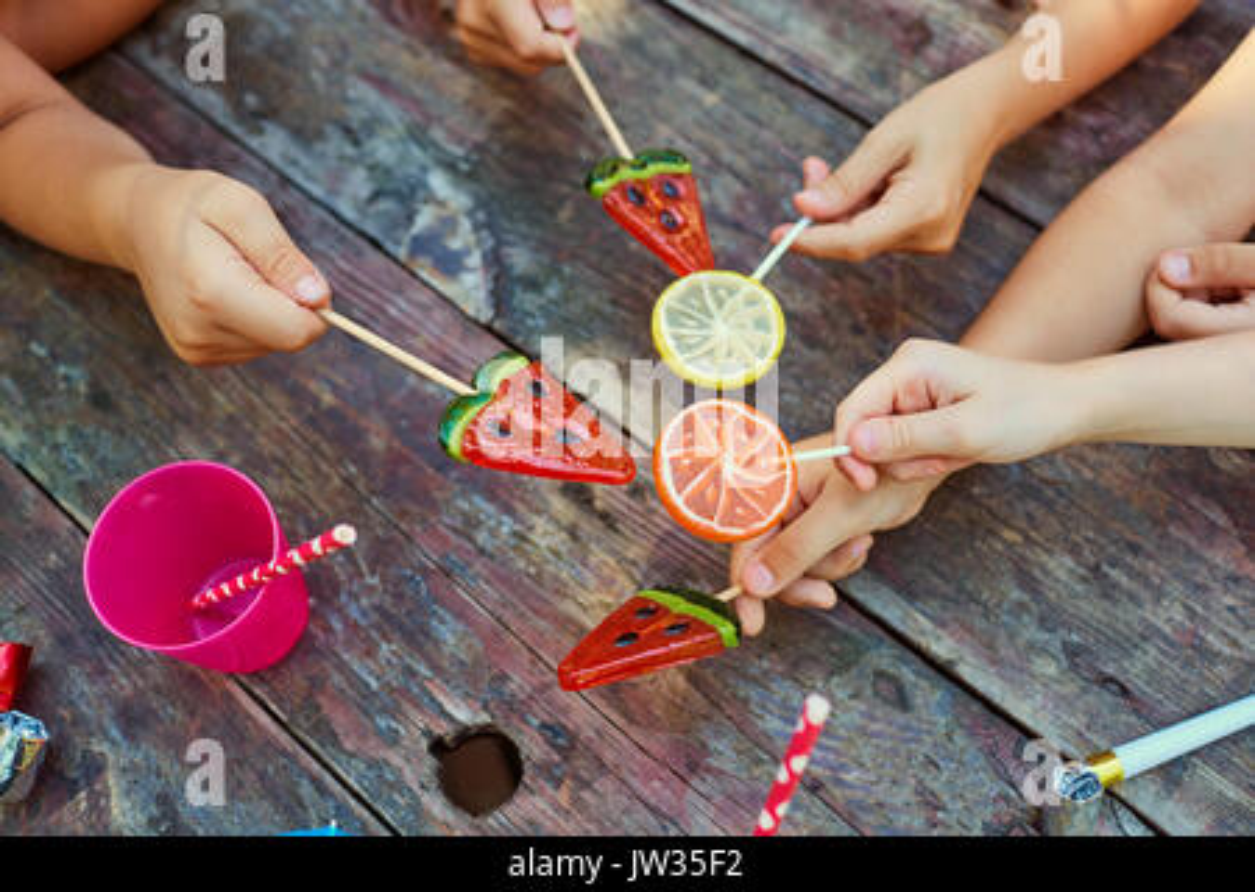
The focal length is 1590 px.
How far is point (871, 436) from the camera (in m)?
0.55
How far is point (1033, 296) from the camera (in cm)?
63.1
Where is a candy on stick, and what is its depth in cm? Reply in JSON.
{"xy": [514, 416], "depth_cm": 57.6}
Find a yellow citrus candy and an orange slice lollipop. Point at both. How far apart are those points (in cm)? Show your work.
Yellow citrus candy: pixel (718, 330), depth ~ 61.7 cm
Orange slice lollipop: pixel (723, 469), depth ~ 58.5 cm
Offset across the image ~ 5.4 cm
Depth offset = 61.7 - 58.5 = 3.2 cm
Total distance = sqrt(offset across the image**2 + depth offset**2) = sqrt(5.4**2 + 3.2**2) = 6.3 cm
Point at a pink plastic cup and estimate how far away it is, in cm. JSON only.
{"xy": [188, 561], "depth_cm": 61.5}
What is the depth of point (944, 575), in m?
0.63
